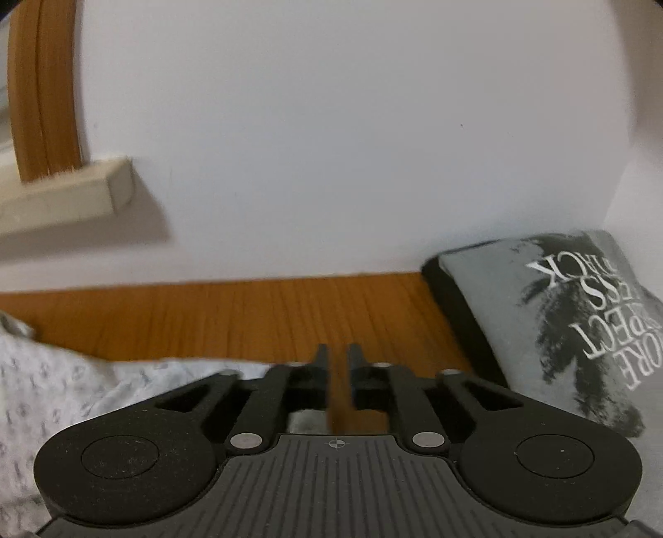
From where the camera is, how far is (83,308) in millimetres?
204

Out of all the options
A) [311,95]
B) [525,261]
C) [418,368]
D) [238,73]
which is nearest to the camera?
[238,73]

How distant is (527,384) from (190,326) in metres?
0.245

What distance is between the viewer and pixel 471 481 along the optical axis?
4.1cm

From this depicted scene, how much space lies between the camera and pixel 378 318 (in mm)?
245

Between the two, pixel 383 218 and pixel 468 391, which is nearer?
pixel 468 391

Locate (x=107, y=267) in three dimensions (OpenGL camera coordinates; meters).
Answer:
(-0.205, 0.009, -0.218)

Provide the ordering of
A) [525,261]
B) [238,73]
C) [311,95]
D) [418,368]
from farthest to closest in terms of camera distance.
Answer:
[525,261] → [418,368] → [311,95] → [238,73]

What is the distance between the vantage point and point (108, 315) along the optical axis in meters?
0.204

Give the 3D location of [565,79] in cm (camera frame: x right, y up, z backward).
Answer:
(22.4, 19.7, -19.5)

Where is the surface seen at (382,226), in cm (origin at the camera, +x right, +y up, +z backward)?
(3.7, 4.4, -25.8)

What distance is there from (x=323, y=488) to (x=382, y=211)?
228mm

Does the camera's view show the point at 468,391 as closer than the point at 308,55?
Yes

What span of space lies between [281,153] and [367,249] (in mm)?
113

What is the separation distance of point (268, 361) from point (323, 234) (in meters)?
0.110

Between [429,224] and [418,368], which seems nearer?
[418,368]

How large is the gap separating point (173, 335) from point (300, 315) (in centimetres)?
9.9

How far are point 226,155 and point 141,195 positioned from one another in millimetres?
73

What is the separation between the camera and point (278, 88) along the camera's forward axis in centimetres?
17.1

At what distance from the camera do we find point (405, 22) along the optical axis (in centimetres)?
15.6

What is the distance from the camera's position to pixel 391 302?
0.852 feet

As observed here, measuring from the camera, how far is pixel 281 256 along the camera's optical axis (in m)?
0.254

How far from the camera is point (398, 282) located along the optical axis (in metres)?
0.283
